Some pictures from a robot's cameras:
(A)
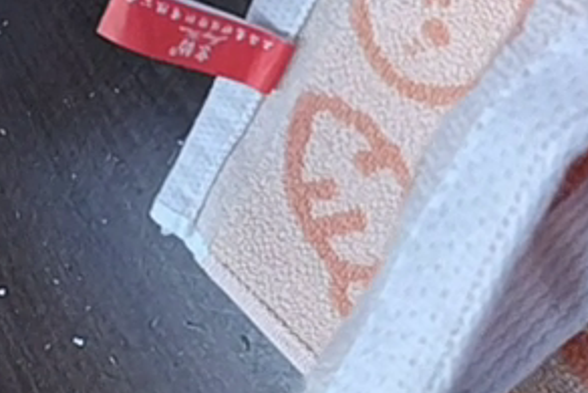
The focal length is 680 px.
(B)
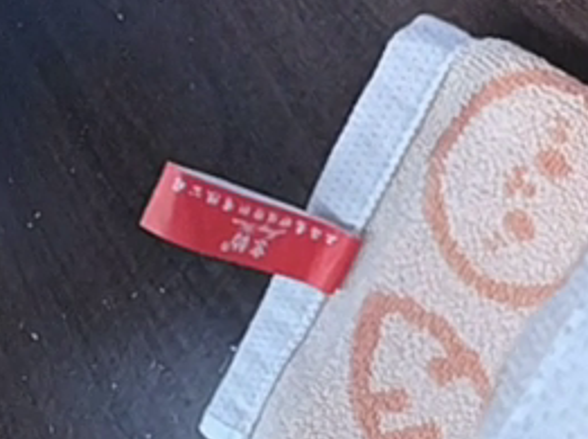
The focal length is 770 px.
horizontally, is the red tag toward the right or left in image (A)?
Left
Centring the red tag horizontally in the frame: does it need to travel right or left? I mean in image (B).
Right
